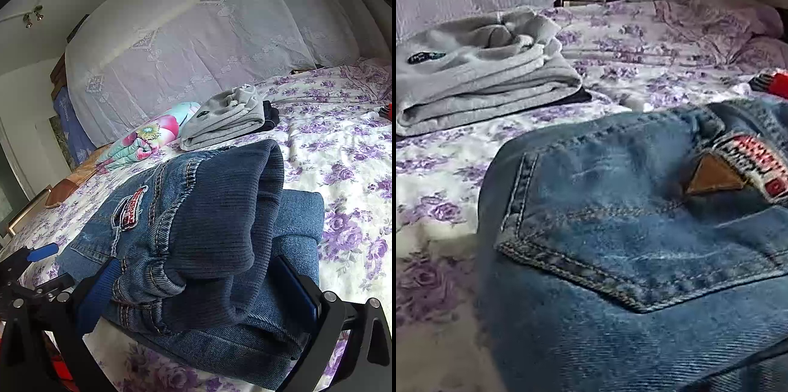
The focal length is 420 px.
- the folded jeans near (682, 284) camera range: 12.7 cm.
- farther object (pixel (526, 96) | pixel (491, 4)): Pixel (491, 4).
- pixel (684, 250)/pixel (521, 26) closer to camera: Pixel (684, 250).
- pixel (496, 313) depth: 13.8 cm.
- pixel (655, 307) distance from lens: 11.9 cm.
